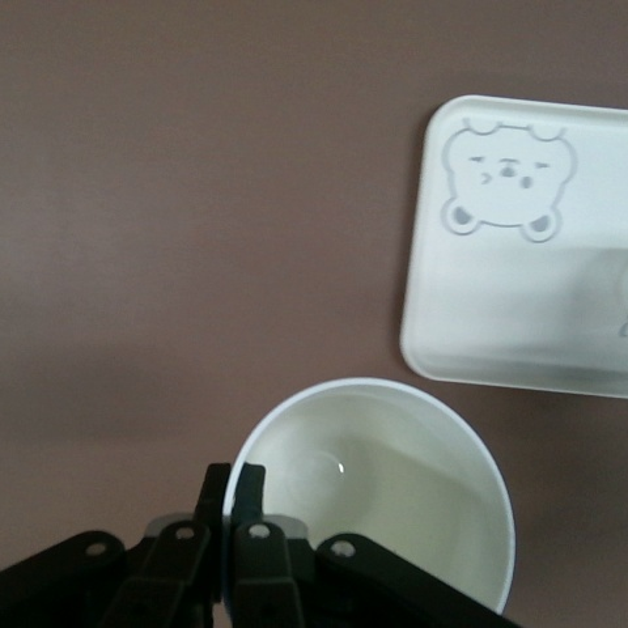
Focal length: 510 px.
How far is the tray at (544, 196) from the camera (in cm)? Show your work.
Physical size ~ 22.3 cm
Opposite edges: (538, 389), (565, 105)
Size in the image = sqrt((565 - 538)**2 + (389 - 105)**2) = 285 px
Depth = focal length * physical size / size in the image = 510 * 22.3 / 285 = 39.9 cm
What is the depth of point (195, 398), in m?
0.42
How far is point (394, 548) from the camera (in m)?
0.19
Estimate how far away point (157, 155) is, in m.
0.40
